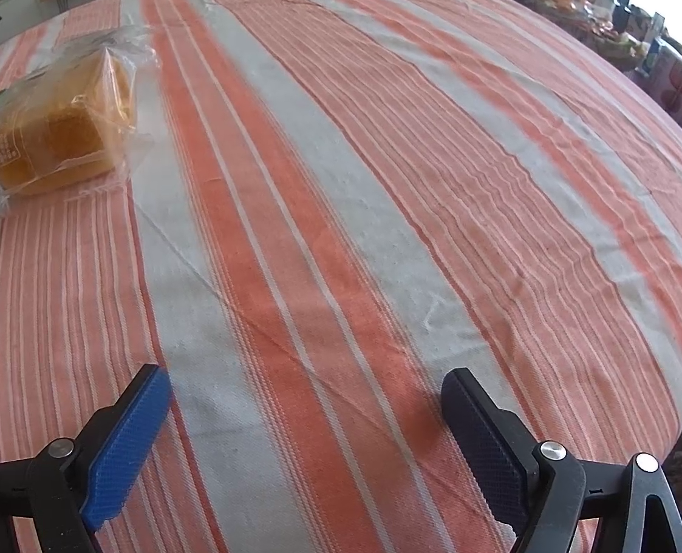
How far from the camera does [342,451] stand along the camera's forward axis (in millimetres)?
106

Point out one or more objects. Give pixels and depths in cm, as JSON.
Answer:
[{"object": "bread", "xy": [63, 136], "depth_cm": 12.2}]

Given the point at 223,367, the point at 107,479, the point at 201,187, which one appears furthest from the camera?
the point at 201,187

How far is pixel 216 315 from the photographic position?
4.97 inches

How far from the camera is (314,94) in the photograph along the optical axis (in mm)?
200

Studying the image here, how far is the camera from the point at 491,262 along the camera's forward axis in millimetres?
147

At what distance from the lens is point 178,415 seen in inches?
4.20

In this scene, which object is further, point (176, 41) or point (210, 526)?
point (176, 41)

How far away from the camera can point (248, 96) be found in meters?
0.196

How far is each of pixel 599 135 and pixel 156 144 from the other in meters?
0.295

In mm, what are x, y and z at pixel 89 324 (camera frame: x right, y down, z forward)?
(-95, 19, 118)

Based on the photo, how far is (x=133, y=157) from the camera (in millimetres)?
165

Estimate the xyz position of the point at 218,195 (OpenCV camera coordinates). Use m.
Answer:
(-0.053, -0.036, 0.155)

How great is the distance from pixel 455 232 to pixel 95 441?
0.482 feet

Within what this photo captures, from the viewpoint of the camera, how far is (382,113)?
19.4 cm

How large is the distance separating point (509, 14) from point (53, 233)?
504mm

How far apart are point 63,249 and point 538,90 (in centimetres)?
32.4
